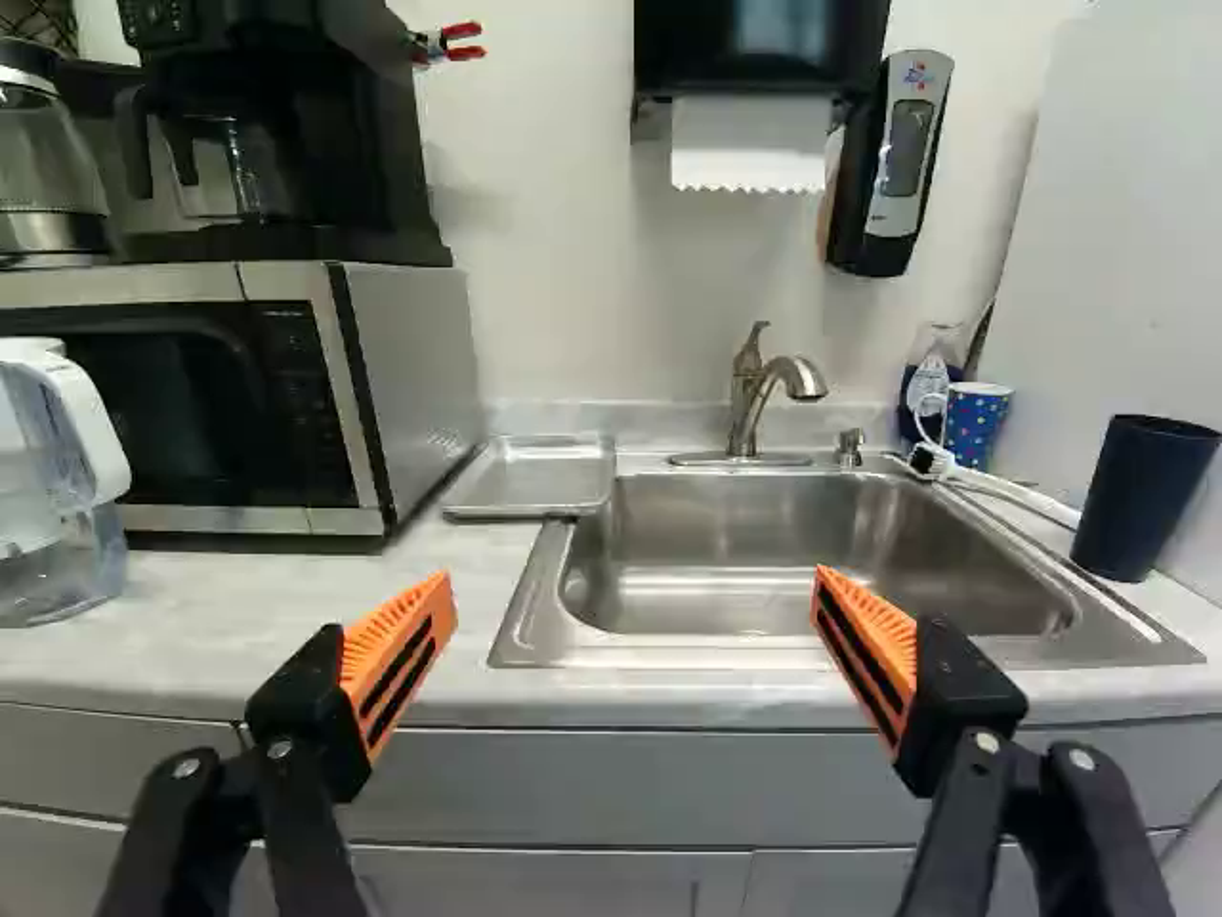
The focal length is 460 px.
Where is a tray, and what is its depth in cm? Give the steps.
Location: (529, 476)
Endpoints: (461, 480), (614, 473)
Size in pixels = √((614 - 461)² + (480 - 473)²) = 153 px
True size ≈ 25.0 cm
Distance = focal length × true size / size in pixels = 460 × 25.0 / 153 = 75.2 cm
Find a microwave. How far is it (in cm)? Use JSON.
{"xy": [411, 363], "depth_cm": 58.7}
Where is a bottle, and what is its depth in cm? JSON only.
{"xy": [930, 363], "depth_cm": 79.6}
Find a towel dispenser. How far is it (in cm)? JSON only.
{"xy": [757, 48], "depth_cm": 52.3}
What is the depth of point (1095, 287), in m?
0.587
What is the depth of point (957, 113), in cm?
71.7
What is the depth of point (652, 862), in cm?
42.5
